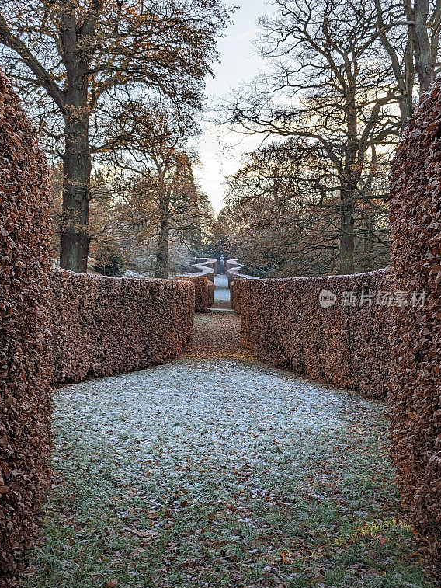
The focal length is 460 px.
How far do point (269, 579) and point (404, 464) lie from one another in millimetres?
1385

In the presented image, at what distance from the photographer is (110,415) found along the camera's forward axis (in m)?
6.71

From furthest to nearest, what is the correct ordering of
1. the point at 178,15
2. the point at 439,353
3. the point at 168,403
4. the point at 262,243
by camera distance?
the point at 262,243
the point at 178,15
the point at 168,403
the point at 439,353

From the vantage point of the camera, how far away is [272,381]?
32.3 ft

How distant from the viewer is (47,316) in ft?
13.1

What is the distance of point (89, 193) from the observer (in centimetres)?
1242

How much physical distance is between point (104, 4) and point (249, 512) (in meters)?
12.5

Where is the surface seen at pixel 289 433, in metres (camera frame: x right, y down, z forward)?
(0.94, 1.88, 6.16)

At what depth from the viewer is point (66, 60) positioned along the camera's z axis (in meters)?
11.9

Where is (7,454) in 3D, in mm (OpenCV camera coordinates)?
(-1405, 1054, 3016)

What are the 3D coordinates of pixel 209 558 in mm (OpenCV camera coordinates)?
(-83, 1956, 3380)

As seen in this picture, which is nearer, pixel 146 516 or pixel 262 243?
pixel 146 516

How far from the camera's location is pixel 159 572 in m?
3.19

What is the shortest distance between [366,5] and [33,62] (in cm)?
834

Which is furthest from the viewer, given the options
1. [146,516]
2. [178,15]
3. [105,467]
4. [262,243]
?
[262,243]

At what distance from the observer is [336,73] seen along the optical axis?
42.9 feet

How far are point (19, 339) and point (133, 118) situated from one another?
1004 centimetres

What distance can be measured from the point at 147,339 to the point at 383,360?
5.74 m

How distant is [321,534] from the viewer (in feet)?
12.0

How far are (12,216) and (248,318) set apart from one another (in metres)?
12.5

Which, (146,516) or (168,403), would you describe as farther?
(168,403)

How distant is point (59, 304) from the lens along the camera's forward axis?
786 centimetres

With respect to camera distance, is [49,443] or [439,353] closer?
[439,353]
